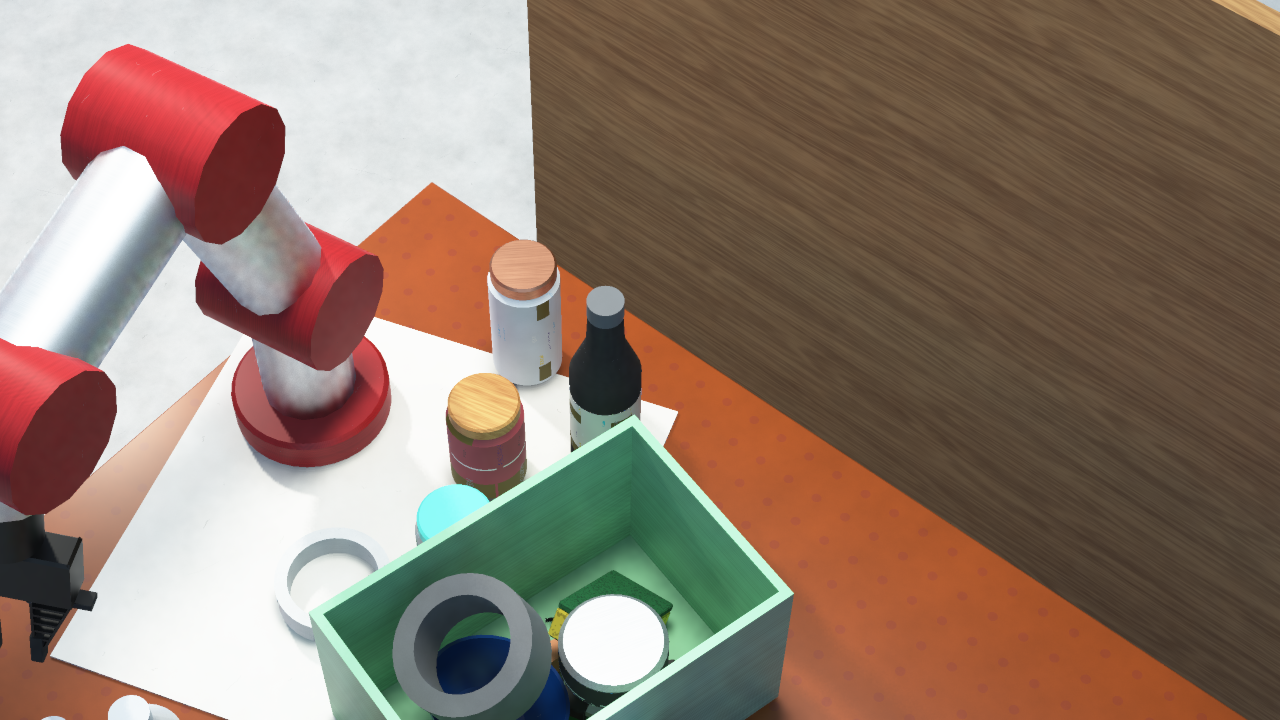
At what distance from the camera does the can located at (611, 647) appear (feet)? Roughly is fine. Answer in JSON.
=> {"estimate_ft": 5}
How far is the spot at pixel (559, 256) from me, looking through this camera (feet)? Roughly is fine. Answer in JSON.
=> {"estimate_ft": 7}
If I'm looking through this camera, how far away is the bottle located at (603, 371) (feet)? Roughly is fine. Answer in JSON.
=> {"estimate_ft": 5}
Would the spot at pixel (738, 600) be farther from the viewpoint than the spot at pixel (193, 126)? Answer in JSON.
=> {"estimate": true}
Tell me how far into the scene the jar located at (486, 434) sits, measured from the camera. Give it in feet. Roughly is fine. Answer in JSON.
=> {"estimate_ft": 6}
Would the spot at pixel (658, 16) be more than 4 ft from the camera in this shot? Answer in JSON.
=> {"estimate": true}
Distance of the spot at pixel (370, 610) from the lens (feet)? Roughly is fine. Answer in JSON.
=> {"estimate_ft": 5}
